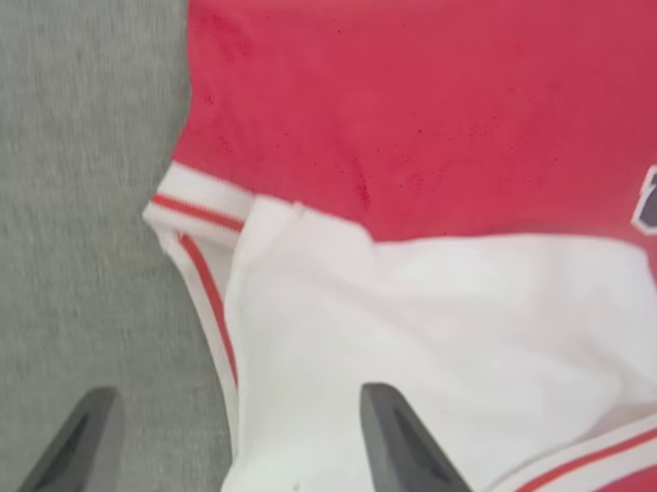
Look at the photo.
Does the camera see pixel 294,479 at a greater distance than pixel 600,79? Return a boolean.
False
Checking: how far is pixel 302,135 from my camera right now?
Roughly 7.2 inches.
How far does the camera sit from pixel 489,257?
Roughly 7.2 inches.
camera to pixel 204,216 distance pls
Roughly 6.7 inches.
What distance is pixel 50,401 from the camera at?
Roughly 6.5 inches.
